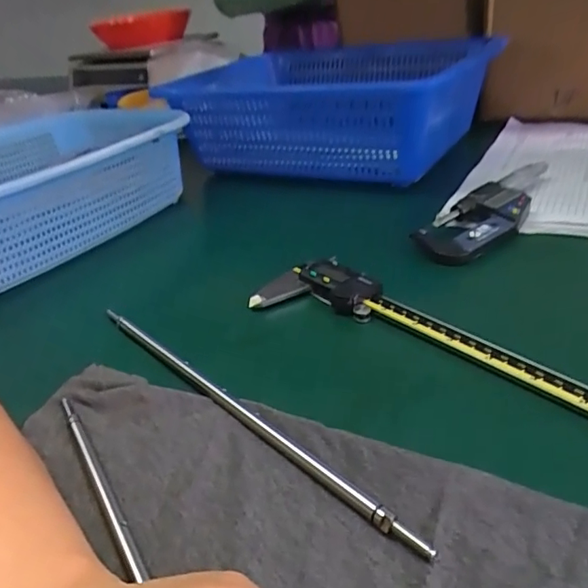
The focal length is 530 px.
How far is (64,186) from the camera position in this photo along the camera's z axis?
0.441 m

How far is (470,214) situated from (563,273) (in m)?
0.085

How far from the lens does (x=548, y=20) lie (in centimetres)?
58.2

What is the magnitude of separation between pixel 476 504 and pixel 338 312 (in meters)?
0.169

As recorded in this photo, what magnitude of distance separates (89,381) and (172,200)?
0.965 feet

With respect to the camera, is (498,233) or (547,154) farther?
(547,154)

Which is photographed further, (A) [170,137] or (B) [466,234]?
(A) [170,137]

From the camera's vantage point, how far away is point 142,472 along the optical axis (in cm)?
25.3

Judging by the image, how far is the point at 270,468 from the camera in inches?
9.75

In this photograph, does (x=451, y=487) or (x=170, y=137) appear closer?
(x=451, y=487)

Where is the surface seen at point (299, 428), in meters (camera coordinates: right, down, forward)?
(0.002, 0.065, 0.259)

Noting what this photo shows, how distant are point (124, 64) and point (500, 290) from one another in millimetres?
734

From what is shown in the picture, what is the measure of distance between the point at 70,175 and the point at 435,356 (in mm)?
324

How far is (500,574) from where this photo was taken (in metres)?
0.190

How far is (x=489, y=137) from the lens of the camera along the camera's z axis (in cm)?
62.4

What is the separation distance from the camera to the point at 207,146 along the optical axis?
59.4 centimetres

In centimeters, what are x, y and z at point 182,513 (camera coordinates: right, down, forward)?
(-4.8, 9.5, 22.9)

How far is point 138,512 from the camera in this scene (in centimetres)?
23.4

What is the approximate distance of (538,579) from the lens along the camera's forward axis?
0.616ft

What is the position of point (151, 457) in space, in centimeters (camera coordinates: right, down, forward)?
(-6.9, 7.9, 25.9)

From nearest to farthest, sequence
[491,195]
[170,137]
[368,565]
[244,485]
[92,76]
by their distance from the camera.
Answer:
[368,565]
[244,485]
[491,195]
[170,137]
[92,76]

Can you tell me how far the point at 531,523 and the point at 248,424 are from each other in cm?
13.4

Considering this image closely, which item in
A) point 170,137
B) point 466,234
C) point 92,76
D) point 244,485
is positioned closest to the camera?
point 244,485
